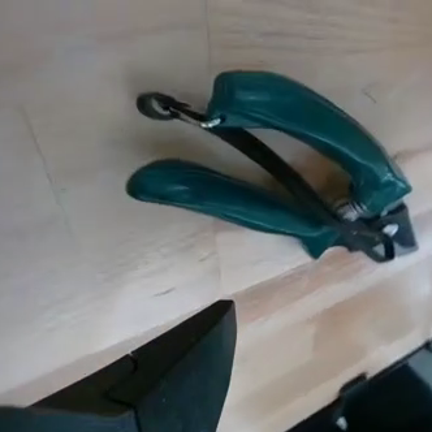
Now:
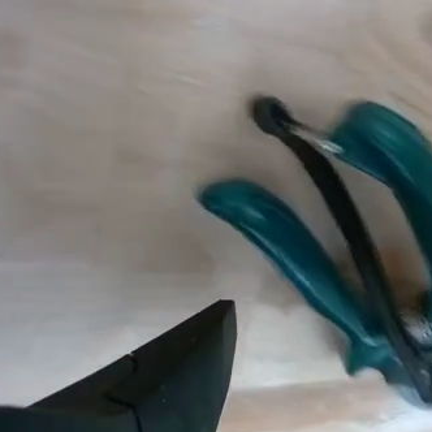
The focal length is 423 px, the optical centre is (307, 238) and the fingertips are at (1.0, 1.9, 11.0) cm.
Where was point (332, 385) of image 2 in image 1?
[306, 267]
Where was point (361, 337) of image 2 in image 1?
[308, 235]
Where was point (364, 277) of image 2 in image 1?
[293, 191]
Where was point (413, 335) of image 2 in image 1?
[350, 218]
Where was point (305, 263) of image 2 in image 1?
[237, 202]
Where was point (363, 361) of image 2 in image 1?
[321, 245]
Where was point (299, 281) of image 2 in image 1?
[237, 218]
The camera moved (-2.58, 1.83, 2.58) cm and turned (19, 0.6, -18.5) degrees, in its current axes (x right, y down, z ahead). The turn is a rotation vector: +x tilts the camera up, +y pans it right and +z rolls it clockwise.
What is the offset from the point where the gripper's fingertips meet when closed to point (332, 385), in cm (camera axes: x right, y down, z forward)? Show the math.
In image 1: (306, 267)
Lens distortion: small
Corrected for the turn = (306, 267) rotated by (-19, -0.6, 18.5) degrees = (268, 411)
Parallax in x = 268 - 332 = -64 px
Pixels from centre = 268 - 307 = -39 px
Depth = (focal length * move right - pixels from centre * move ahead) / parallax = (423 * (-2.58) - (-39) * 2.58) / (-64) = (-1091.34 - (-100.62)) / (-64) = -990.72 / (-64) = 15.5 cm
Right of the camera = (x - centre x) * depth / focal length = (332 - 307) * 15.5 / 423 = 0.9 cm
Down from the camera = (y - centre y) * depth / focal length = (385 - 238) * 15.5 / 423 = 5.4 cm
Offset = (right, down, depth) - fingertips = (0.9, 5.4, 15.5) - (1.0, 1.9, 11.0) = (-0.1, 3.5, 4.5) cm
Between the fingers? no
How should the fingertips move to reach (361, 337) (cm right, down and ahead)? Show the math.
In image 1: (308, 235)
Lens distortion: small
Corrected for the turn = (308, 235) rotated by (-19, -0.6, 18.5) degrees = (281, 377)
Parallax in x = 281 - 361 = -80 px
Pixels from centre = 281 - 307 = -26 px
Depth = (focal length * move right - pixels from centre * move ahead) / parallax = (423 * (-2.58) - (-26) * 2.58) / (-80) = (-1091.34 - (-67.08)) / (-80) = -1024.26 / (-80) = 12.8 cm
Right of the camera = (x - centre x) * depth / focal length = (361 - 307) * 12.8 / 423 = 1.6 cm
Down from the camera = (y - centre y) * depth / focal length = (337 - 238) * 12.8 / 423 = 3.0 cm
Offset = (right, down, depth) - fingertips = (1.6, 3.0, 12.8) - (1.0, 1.9, 11.0) = (0.6, 1.1, 1.8) cm
Between the fingers? maybe
